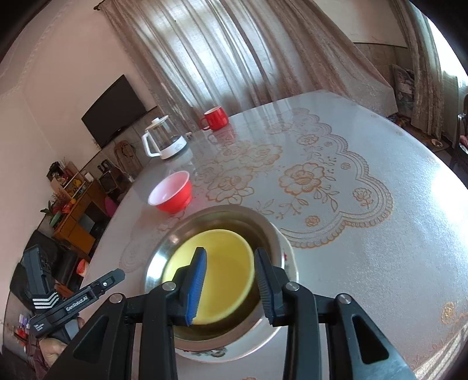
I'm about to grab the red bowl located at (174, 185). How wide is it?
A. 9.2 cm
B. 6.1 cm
A. 9.2 cm
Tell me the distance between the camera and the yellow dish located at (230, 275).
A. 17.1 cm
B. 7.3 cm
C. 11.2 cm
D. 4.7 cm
A. 17.1 cm
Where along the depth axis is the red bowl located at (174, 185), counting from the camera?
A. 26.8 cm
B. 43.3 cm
B. 43.3 cm
